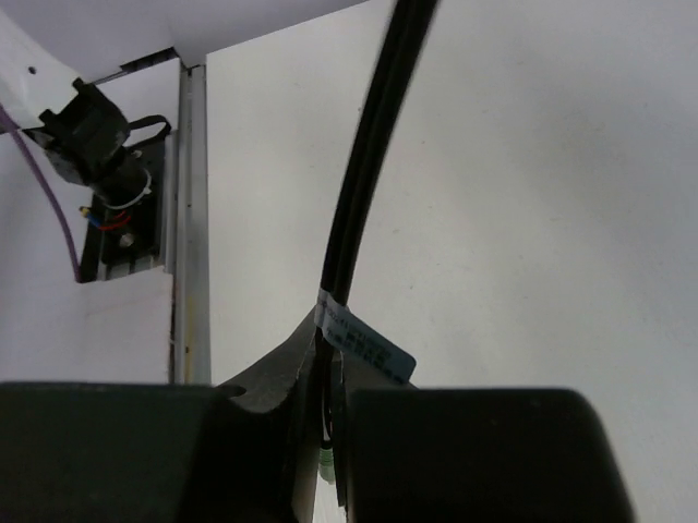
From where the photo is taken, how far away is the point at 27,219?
1.887 ft

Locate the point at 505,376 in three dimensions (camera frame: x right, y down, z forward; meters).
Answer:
(0.124, 0.086, 0.338)

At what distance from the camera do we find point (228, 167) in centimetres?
54.0

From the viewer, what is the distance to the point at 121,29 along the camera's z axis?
669 mm

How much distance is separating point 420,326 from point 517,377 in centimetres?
8.8

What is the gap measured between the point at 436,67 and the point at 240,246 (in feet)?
1.122

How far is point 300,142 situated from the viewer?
0.532 m

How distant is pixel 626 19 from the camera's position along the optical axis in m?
0.516

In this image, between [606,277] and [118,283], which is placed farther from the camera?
[118,283]

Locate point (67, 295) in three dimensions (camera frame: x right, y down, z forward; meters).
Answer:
(-0.325, 0.032, 0.486)

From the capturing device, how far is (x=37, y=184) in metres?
0.610

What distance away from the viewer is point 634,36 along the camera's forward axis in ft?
1.636

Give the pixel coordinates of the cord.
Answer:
(364, 154)

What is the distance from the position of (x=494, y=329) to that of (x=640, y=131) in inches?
10.53

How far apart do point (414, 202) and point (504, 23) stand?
317 mm

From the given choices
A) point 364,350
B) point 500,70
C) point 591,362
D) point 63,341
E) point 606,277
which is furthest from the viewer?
point 500,70

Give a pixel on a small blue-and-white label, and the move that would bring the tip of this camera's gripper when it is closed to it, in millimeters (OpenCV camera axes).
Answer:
[371,343], offset (12, 2, -44)

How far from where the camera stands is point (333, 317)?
0.366 feet

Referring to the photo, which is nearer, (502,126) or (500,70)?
(502,126)
